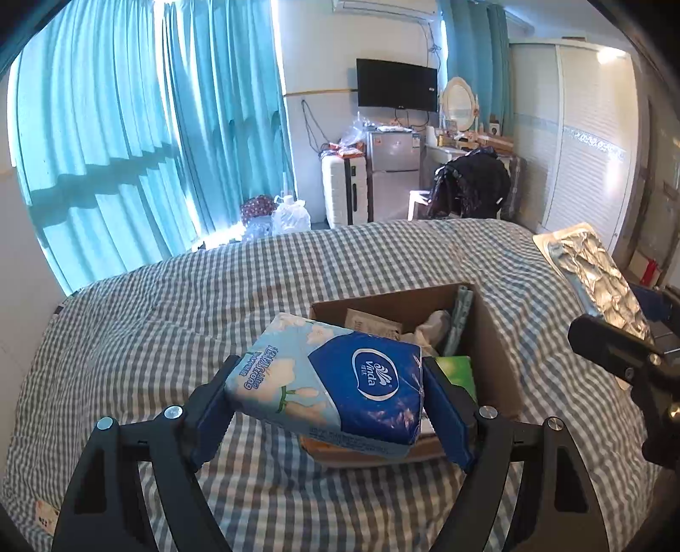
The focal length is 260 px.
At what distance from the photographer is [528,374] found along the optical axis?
29.7 cm

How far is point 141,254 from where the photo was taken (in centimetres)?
106.6

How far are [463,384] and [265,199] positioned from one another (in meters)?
2.11

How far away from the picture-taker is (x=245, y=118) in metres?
1.72

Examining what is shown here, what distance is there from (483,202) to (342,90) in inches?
54.58

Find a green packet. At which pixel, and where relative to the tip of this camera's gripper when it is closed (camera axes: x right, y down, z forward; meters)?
(457, 372), offset (0.141, 0.056, 0.125)

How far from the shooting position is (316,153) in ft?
6.23

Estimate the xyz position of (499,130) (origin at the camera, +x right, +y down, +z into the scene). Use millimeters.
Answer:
(1597, -1508, 1740)

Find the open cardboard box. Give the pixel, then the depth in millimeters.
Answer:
(489, 340), 271 millimeters

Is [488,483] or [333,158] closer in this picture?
[488,483]

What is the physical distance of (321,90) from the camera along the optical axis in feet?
5.20

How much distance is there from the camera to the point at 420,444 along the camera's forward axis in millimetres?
189

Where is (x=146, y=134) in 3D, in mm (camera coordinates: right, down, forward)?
(-1058, -897, 1024)

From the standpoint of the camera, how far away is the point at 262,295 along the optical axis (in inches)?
19.02

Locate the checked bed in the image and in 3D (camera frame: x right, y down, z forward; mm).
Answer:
[170, 306], at (-331, 34, 469)

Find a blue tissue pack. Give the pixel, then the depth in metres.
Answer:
[332, 378], 0.086 metres

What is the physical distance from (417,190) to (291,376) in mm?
1820

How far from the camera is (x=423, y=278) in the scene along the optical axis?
48.3 cm

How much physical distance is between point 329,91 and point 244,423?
2152 mm

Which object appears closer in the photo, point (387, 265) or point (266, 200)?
point (387, 265)

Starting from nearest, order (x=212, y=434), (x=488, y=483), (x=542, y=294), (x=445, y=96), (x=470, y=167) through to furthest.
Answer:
(x=488, y=483) → (x=212, y=434) → (x=542, y=294) → (x=470, y=167) → (x=445, y=96)
